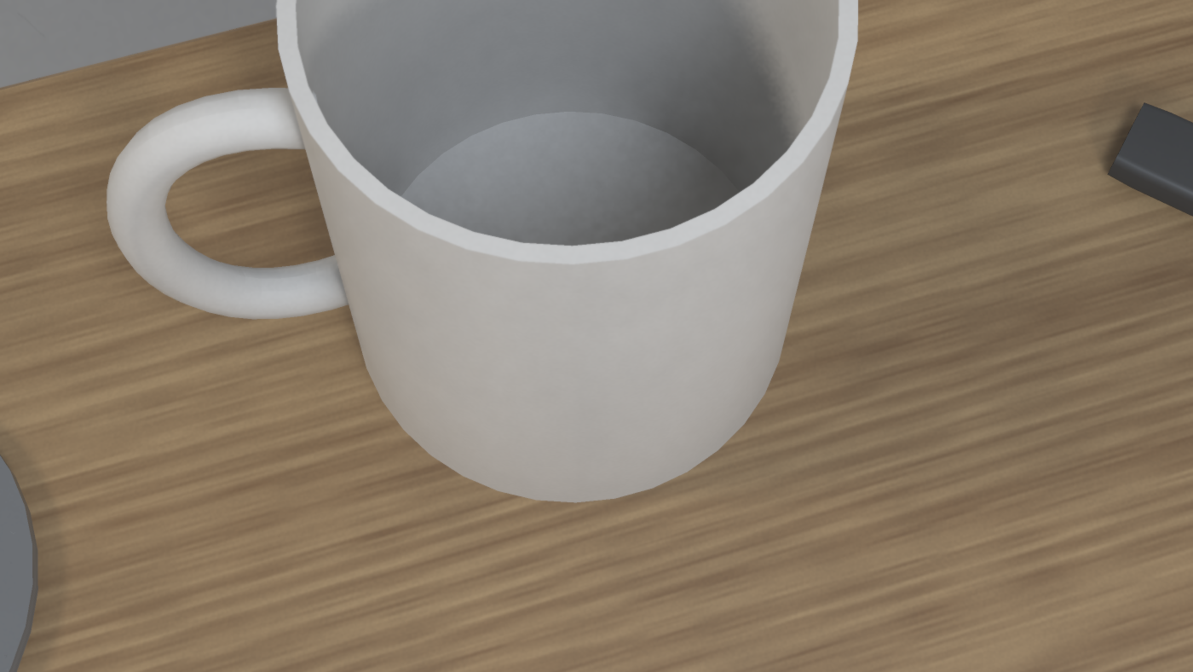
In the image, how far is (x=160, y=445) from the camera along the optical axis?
0.378 m

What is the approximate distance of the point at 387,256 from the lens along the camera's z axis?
0.961 feet

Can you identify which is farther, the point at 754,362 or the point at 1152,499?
the point at 1152,499

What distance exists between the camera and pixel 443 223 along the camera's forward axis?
27.5 cm

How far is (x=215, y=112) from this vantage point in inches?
11.76

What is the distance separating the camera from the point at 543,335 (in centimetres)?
29.7

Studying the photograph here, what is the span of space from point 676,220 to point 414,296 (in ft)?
0.347

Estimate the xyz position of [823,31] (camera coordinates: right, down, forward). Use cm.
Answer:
(3.7, -5.0, 30.7)

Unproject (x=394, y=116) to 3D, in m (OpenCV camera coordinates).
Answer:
(-0.040, -0.043, 0.370)

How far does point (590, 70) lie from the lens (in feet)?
1.276

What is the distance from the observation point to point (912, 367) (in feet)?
1.266

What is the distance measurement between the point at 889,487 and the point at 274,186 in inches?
5.71

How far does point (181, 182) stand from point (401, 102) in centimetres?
6.2

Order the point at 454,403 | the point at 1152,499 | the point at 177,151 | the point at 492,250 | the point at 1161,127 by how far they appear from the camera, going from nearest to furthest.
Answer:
1. the point at 492,250
2. the point at 177,151
3. the point at 454,403
4. the point at 1152,499
5. the point at 1161,127

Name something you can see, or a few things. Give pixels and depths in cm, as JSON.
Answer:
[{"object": "mug", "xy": [534, 165], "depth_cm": 40.0}]

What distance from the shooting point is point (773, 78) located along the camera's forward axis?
34.8 centimetres

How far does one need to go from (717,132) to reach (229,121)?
0.122 m

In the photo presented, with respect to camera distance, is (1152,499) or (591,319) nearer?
(591,319)
